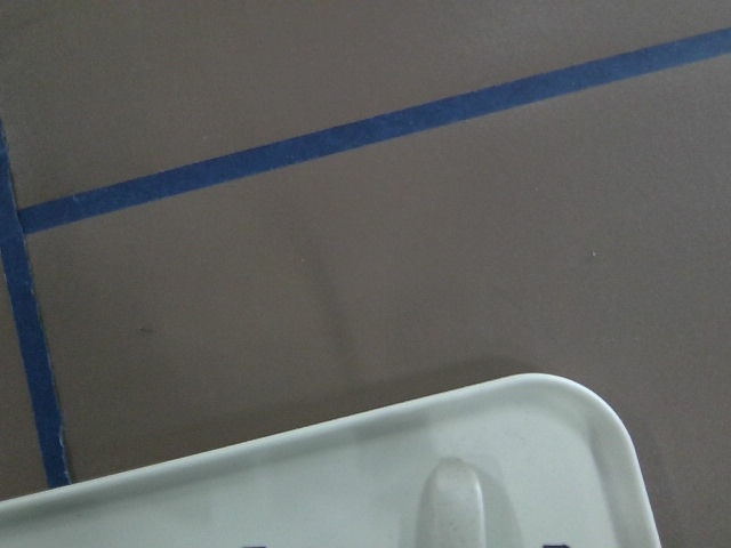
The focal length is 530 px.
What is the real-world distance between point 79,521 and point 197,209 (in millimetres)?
116

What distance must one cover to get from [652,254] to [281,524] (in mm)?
165

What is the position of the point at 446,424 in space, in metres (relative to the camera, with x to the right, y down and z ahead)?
(0.028, 0.052, 0.187)

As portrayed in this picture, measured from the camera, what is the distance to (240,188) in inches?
7.73

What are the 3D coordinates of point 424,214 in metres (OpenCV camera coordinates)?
(0.022, -0.023, 0.196)

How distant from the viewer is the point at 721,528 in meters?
0.187

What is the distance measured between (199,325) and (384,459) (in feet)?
0.266

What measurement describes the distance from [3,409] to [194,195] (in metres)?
0.102

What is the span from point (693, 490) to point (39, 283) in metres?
0.246

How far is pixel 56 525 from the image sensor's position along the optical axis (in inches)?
7.17

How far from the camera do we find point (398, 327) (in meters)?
0.192

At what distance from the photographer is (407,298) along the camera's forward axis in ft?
0.634

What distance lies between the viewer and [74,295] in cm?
19.2

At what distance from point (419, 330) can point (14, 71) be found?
0.181 meters

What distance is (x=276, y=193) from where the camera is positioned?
0.196 meters

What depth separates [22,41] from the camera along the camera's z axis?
0.659 ft

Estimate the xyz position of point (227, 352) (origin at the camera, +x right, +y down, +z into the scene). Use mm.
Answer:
(-50, 27, 191)

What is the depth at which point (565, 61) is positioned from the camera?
7.95 inches
